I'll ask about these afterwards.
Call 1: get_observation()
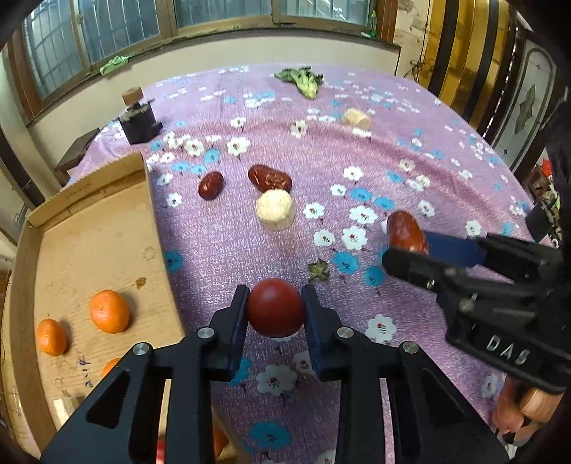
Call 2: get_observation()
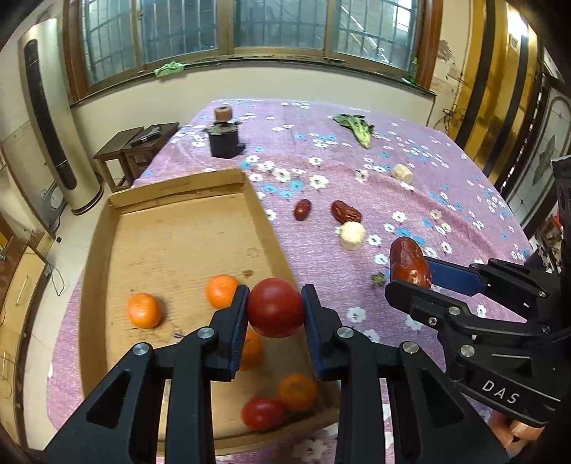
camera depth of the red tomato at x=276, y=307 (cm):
9.9
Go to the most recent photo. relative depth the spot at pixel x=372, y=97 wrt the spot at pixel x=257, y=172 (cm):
74.5
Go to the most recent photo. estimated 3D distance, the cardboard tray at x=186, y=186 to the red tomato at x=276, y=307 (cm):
23.6
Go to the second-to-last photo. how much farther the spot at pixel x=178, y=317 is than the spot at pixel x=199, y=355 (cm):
4.8
